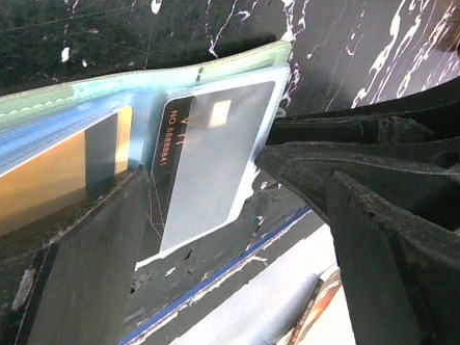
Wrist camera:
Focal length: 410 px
How far is the yellow credit card laterally from where the fingertips are in meters? Reply in plain English.

Probably 0.046 meters to the left.

